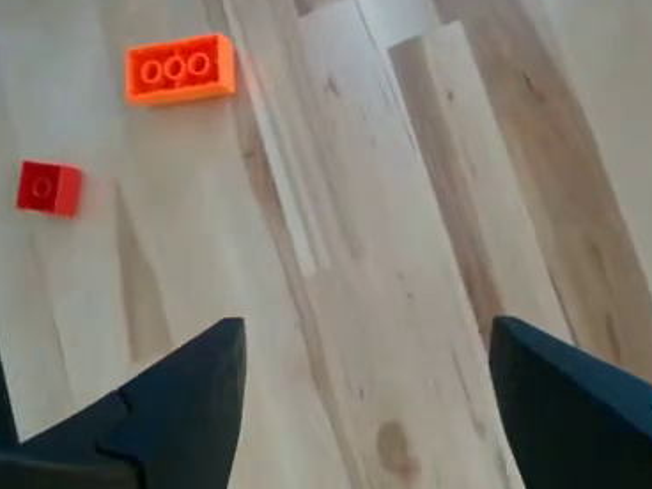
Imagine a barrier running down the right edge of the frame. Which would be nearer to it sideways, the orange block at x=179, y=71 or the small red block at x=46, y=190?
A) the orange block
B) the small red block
A) the orange block
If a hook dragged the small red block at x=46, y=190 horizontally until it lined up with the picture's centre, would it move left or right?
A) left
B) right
B) right
